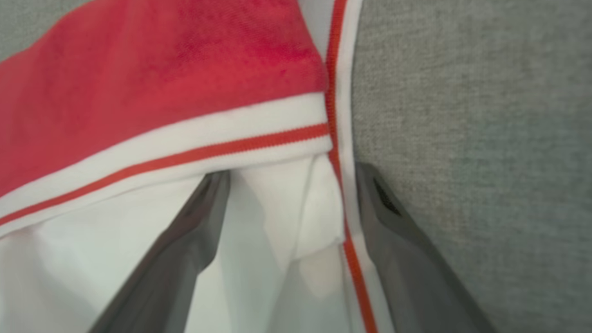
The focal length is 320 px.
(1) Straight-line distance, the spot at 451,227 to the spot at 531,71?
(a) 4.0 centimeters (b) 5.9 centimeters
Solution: (a) 4.0 centimeters
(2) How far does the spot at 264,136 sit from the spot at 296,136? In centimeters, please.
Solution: 1.0 centimeters.
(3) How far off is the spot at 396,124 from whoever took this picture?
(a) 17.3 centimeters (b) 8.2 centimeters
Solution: (b) 8.2 centimeters
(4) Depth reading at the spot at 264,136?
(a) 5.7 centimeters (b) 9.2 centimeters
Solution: (b) 9.2 centimeters
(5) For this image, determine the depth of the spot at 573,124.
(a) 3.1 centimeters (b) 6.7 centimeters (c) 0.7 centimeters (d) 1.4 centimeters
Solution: (b) 6.7 centimeters
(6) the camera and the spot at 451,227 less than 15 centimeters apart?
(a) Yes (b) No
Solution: (a) Yes
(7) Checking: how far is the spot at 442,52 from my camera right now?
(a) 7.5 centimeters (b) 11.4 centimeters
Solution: (a) 7.5 centimeters
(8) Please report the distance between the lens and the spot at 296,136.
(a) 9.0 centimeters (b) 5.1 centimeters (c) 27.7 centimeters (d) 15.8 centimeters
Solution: (a) 9.0 centimeters
